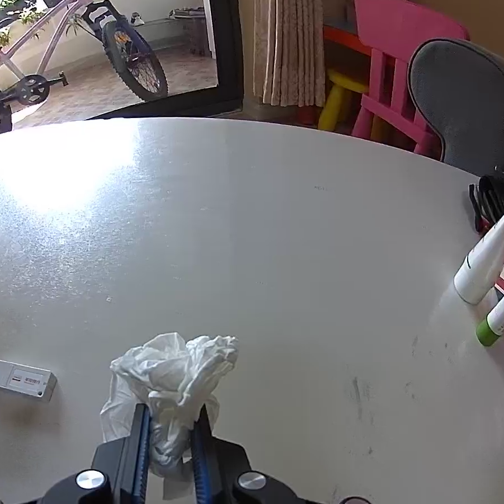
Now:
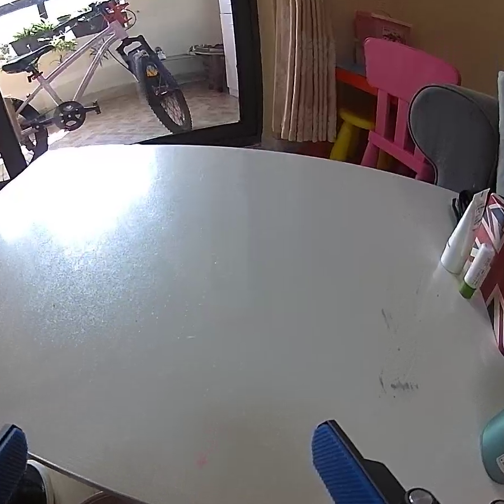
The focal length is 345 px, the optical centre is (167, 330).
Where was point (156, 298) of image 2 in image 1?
[27, 358]
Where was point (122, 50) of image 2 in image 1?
[88, 17]
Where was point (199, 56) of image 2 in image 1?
[179, 20]
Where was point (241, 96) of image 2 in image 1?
[219, 58]
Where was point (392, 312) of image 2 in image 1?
[373, 383]
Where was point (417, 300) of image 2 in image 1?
[414, 356]
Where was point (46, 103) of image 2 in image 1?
[8, 78]
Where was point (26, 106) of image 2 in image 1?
out of view
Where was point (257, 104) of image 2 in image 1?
[237, 66]
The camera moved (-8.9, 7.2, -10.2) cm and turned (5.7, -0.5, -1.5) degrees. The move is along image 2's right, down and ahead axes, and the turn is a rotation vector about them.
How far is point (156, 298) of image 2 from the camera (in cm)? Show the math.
In image 1: (27, 358)
Lens distortion: too large to triangulate
Estimated depth ≈ 33.4 cm
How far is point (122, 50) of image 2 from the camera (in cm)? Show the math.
In image 1: (88, 17)
Lens distortion: too large to triangulate
Estimated depth ≈ 123.7 cm
